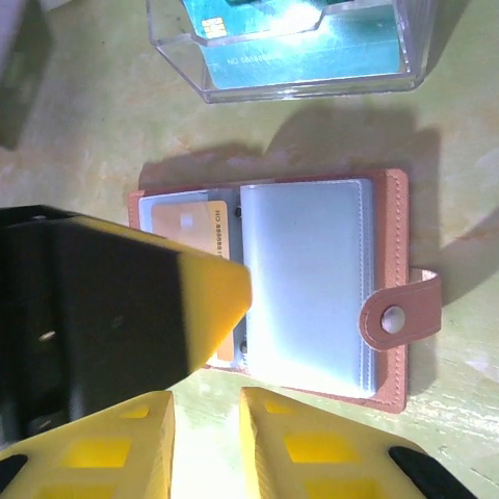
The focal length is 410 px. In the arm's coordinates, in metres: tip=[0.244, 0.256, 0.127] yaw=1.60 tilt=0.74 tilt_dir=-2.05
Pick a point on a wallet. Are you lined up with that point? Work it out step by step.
Wallet: at (306, 281)
Spot straight below the gripper: (353, 314)
Offset right in the picture ~ -0.021 m
Offset up in the picture ~ 0.013 m
Picture right, in the arm's axes = (cos(yaw), sin(yaw)) = (cos(1.60), sin(1.60)) = (-0.029, 1.000)
Picture up, in the arm's axes = (-sin(yaw), cos(yaw)) = (-1.000, -0.029)
Move = offset right * picture right + offset up * picture up = -0.021 * (-0.029, 1.000) + 0.013 * (-1.000, -0.029) = (-0.012, -0.021) m
Target = tip + move = (0.244, 0.256) + (-0.012, -0.021) = (0.232, 0.235) m
Distance to move = sqrt((-0.012)**2 + (-0.021)**2) = 0.024 m
Lined up (within 0.02 m)? 0.024 >= 0.02, so no
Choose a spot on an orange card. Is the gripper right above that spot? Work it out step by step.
Orange card: at (187, 220)
Spot straight below the gripper: (353, 314)
Offset right in the picture ~ -0.089 m
Offset up in the picture ~ 0.040 m
Picture right, in the arm's axes = (cos(yaw), sin(yaw)) = (cos(1.60), sin(1.60)) = (-0.029, 1.000)
Picture up, in the arm's axes = (-sin(yaw), cos(yaw)) = (-1.000, -0.029)
Move = offset right * picture right + offset up * picture up = -0.089 * (-0.029, 1.000) + 0.040 * (-1.000, -0.029) = (-0.037, -0.090) m
Target = tip + move = (0.244, 0.256) + (-0.037, -0.090) = (0.207, 0.166) m
Distance to move = sqrt((-0.037)**2 + (-0.090)**2) = 0.097 m
Lined up (within 0.02 m)? 0.097 >= 0.02, so no
